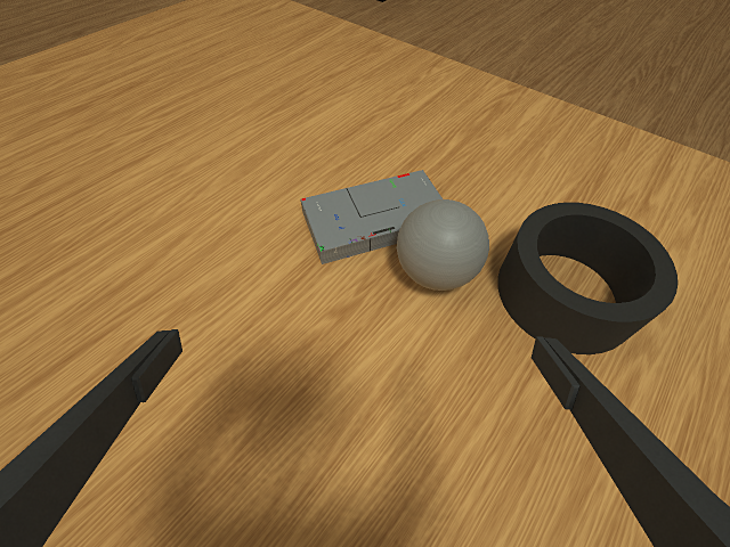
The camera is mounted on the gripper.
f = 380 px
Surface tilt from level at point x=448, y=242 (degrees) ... 37
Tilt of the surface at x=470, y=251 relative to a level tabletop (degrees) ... 52
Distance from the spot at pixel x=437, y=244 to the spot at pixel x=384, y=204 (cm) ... 9
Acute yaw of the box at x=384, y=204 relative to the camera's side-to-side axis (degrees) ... 20
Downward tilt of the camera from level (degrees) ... 54
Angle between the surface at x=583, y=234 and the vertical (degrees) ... 0
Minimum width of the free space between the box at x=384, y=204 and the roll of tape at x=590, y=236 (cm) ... 5
